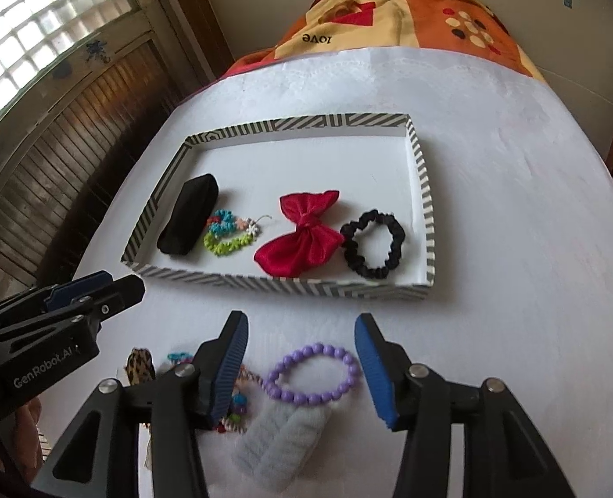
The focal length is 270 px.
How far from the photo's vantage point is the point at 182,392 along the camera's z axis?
0.062 metres

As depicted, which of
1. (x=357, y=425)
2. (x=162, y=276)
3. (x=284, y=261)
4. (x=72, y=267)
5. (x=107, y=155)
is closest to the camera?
(x=357, y=425)

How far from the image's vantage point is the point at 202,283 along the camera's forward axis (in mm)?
264

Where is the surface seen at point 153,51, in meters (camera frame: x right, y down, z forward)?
(-0.386, -0.505, 0.465)

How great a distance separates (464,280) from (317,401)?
16.3 cm

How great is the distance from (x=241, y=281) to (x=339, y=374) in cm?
11.6

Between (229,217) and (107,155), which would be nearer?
(229,217)

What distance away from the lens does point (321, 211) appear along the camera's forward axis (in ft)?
0.850

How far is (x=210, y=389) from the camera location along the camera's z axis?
0.216ft

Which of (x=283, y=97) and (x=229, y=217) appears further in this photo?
(x=283, y=97)

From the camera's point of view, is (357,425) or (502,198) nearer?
(357,425)

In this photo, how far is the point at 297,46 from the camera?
392 millimetres

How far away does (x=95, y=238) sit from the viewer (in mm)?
356

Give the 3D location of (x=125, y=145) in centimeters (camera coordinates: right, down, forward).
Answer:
(-42.0, -24.3, 48.9)

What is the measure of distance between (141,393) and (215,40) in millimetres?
901

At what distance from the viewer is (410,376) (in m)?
0.072

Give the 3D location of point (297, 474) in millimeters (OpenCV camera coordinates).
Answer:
(-6, 175, 155)

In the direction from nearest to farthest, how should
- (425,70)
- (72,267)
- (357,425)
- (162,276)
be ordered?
1. (357,425)
2. (162,276)
3. (425,70)
4. (72,267)

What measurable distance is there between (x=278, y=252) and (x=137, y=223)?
0.194 meters

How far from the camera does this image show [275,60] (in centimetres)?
39.8

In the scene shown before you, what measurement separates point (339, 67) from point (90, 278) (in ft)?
1.412

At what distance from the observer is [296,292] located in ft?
0.762

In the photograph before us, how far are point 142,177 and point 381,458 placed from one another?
51.4 cm
